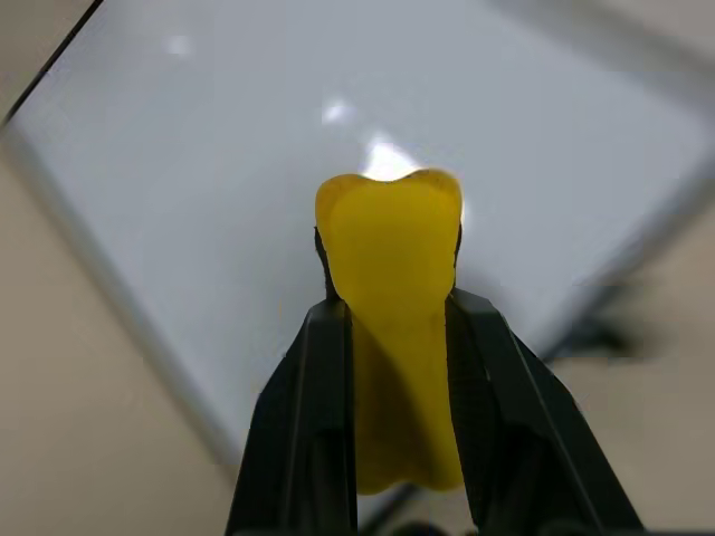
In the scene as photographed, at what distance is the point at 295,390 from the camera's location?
0.07 meters

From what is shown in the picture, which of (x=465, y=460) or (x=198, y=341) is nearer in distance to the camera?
(x=465, y=460)

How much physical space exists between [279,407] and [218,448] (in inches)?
4.81

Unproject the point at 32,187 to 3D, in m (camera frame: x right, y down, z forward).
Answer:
(-0.160, -0.040, 0.218)

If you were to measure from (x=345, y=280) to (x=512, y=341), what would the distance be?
0.118 ft

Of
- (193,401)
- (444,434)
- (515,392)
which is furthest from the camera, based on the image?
(193,401)

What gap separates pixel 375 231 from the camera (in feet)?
0.31

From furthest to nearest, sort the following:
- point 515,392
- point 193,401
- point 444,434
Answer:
point 193,401, point 444,434, point 515,392

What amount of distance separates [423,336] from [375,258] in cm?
1.9

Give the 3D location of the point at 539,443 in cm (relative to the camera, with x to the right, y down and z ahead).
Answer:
(2.7, 2.5, 6.3)

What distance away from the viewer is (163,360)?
18.5 centimetres

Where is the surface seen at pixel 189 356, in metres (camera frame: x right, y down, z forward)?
(-0.067, 0.037, 0.182)

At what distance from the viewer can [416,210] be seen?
0.310 ft

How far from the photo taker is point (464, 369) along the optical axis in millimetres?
81

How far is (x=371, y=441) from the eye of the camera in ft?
0.31

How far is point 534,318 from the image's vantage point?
0.14m

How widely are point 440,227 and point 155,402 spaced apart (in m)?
0.14

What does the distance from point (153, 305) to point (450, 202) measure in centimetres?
14.5

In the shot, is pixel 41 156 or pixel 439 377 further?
pixel 41 156

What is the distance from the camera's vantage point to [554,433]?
6.2 centimetres

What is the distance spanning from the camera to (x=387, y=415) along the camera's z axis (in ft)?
0.30

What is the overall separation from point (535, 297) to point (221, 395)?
0.12 metres

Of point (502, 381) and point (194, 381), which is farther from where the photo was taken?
point (194, 381)
